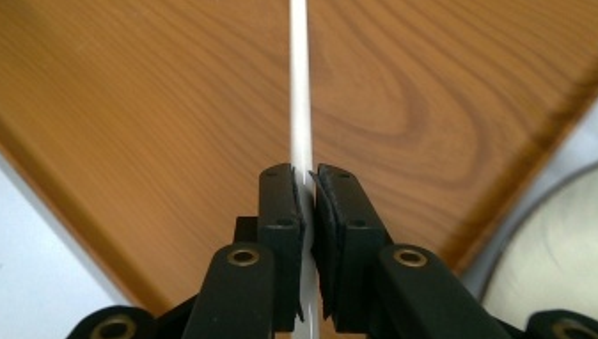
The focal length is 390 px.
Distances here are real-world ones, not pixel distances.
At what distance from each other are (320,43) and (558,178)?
0.378 feet

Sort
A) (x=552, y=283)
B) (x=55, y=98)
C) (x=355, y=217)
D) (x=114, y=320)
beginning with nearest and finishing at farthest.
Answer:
(x=114, y=320)
(x=355, y=217)
(x=552, y=283)
(x=55, y=98)

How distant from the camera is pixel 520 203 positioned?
0.517ft

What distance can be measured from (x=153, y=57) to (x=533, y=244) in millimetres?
168

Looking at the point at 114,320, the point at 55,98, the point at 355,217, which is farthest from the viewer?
the point at 55,98

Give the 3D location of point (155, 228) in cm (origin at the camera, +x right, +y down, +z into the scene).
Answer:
(-5.6, 2.3, 14.7)

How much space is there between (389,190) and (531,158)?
6.0 centimetres

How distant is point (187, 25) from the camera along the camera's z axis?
180 mm

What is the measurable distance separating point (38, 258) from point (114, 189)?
0.040 metres

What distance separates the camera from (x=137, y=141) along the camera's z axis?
6.25 inches

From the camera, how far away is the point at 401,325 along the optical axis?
6.1cm

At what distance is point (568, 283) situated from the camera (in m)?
0.142

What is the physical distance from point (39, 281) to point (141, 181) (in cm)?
5.4

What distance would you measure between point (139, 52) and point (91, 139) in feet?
0.152

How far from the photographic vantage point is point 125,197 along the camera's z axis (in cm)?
15.0

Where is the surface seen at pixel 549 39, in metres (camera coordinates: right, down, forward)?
(0.114, -0.059, 0.186)

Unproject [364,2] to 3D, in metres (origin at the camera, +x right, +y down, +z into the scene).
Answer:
(0.031, -0.079, 0.189)

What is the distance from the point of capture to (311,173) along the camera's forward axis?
0.109 meters

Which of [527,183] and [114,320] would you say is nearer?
[114,320]

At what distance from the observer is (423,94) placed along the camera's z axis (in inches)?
6.81

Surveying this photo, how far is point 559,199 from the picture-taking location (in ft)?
0.430

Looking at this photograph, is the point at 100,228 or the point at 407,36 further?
the point at 407,36
